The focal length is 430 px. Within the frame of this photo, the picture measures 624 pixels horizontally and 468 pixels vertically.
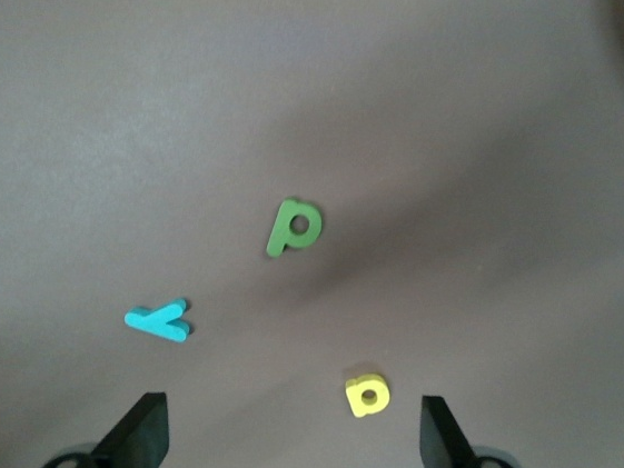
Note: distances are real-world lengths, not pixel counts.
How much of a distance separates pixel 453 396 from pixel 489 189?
0.439 feet

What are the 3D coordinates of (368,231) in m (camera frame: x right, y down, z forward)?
(0.032, -0.001, 0.239)

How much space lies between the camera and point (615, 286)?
25.2 cm

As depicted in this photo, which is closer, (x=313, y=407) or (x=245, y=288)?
(x=245, y=288)

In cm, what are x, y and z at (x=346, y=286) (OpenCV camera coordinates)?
(2.0, 3.0, 24.7)

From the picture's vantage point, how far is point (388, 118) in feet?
0.731

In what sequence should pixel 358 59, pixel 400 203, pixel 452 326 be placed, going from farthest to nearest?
pixel 452 326
pixel 400 203
pixel 358 59

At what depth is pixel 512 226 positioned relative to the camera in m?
0.240

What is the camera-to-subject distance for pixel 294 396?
0.266 meters

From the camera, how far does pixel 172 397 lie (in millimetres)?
264

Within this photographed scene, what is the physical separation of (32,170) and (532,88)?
0.857ft

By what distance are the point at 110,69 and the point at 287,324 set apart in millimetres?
162

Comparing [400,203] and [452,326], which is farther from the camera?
[452,326]

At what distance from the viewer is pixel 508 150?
0.750 ft

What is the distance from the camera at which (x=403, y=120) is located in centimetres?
22.3

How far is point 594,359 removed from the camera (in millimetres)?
265

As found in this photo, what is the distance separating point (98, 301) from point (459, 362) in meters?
0.218

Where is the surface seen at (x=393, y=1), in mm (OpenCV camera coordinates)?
(39, -112, 209)

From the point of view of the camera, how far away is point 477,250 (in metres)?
0.244

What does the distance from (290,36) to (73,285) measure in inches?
7.00

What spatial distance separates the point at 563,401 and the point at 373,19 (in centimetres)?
26.2

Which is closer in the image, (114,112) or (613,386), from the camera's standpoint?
(114,112)

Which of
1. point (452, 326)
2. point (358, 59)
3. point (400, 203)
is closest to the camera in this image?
point (358, 59)
